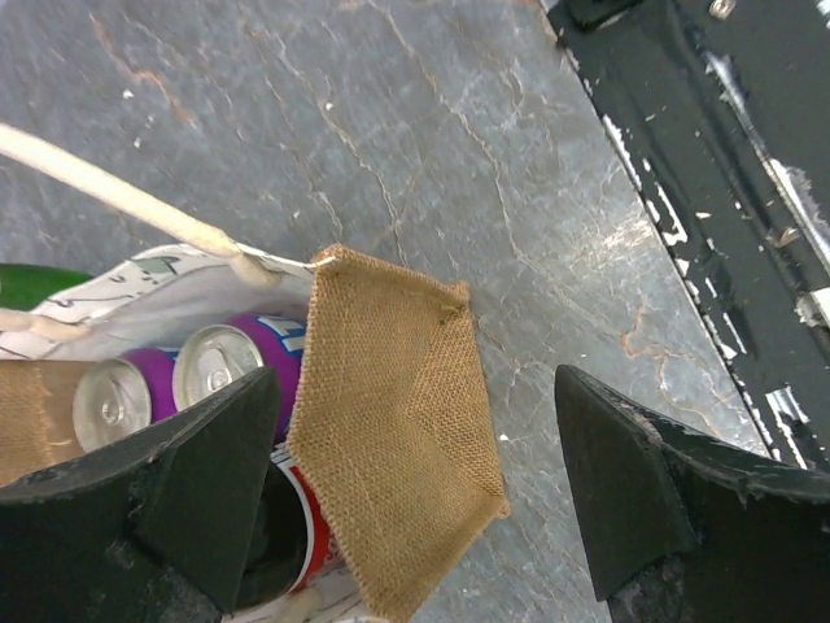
How much lateral travel brings the tool tip in line with the Coca-Cola bottle seen at column 292, row 548, in centimeters? Answer: 4.3 centimeters left
How far forward is the canvas bag seen at column 393, row 444, measured from the fingertips along where the gripper points, in centimeters? Answer: approx. 1.0 centimeters
What distance is the purple Fanta can seen at column 221, row 353 from the camera at, in centimeters? Answer: approx. 23.3 centimeters
does the gripper need to shift right to line up with the purple Fanta can seen at column 221, row 353
(yes/no) Answer: no
